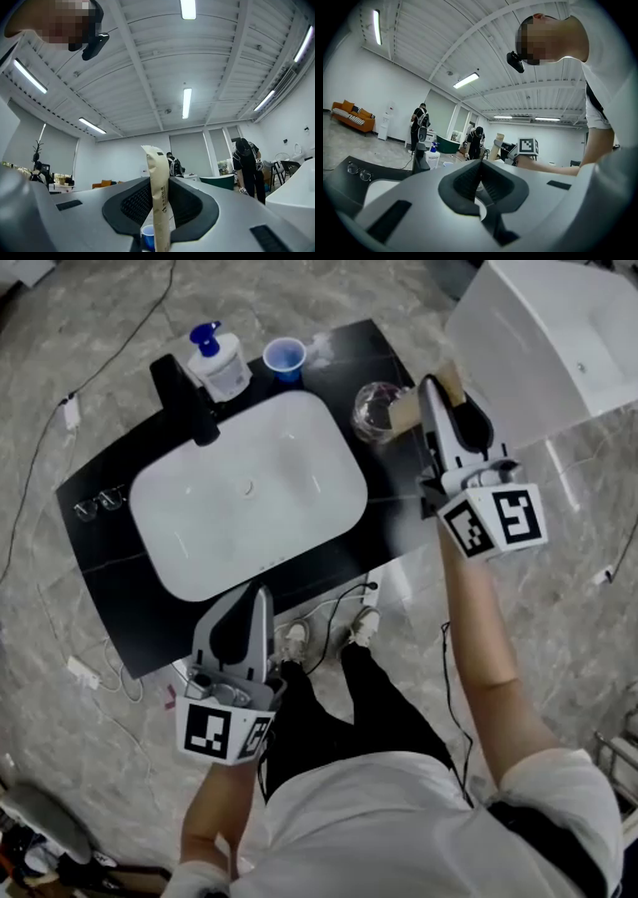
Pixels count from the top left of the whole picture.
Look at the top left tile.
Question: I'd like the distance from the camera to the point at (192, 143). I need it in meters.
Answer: I'd say 3.490 meters.

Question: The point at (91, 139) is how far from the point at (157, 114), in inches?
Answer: My estimate is 158.8 inches.

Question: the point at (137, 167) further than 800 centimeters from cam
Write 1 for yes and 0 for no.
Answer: 0

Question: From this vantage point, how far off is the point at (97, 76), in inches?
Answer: Roughly 62.7 inches.

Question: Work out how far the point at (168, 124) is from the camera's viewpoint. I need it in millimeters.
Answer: It's about 3710 millimeters away.

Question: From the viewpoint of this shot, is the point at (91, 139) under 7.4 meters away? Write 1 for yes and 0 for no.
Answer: 1

